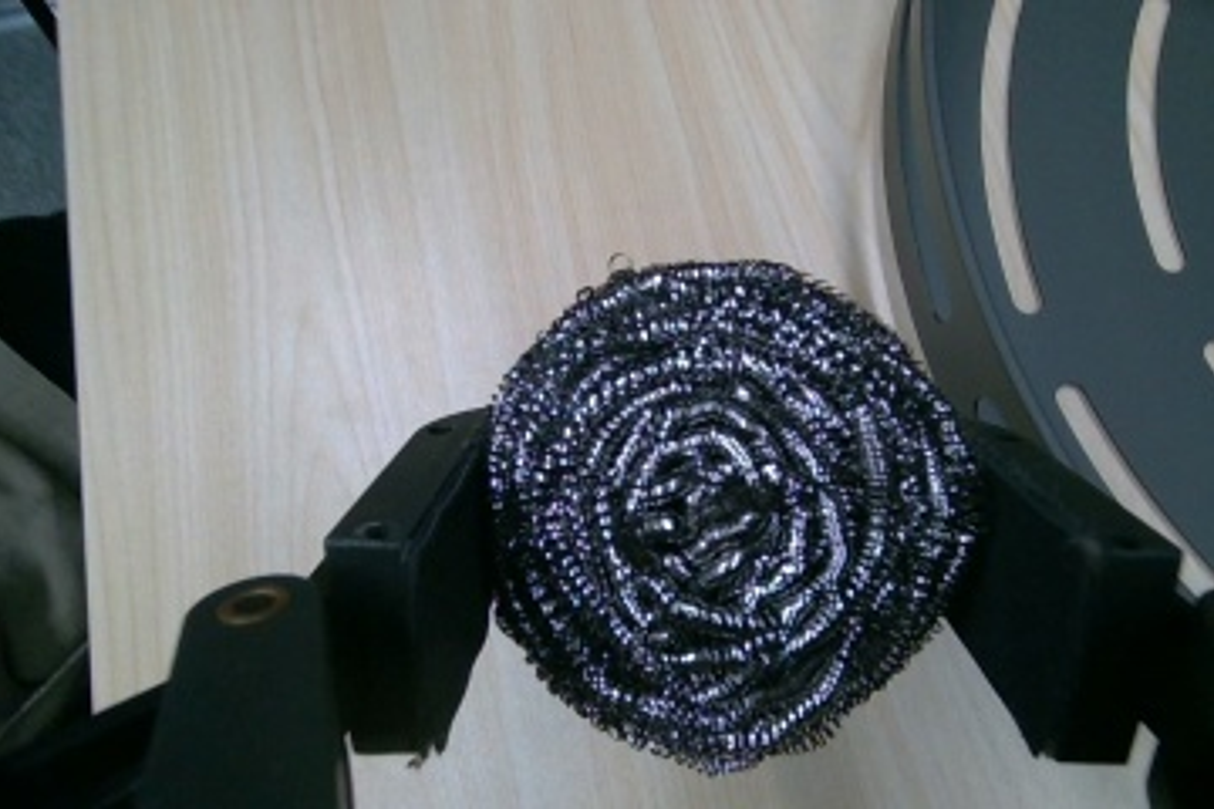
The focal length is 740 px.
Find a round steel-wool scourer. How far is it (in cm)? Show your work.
Pixel: (733, 470)
Opposite edges: (541, 341), (891, 673)
Span in pixels = sqrt((891 - 541)**2 + (673 - 341)**2) = 482 px
Physical span ~ 4.7 cm
Depth = focal length * physical span / span in pixels = 740 * 4.7 / 482 = 7.2 cm
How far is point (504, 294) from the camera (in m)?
0.208
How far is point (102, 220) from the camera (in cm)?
22.3
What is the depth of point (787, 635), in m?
0.066
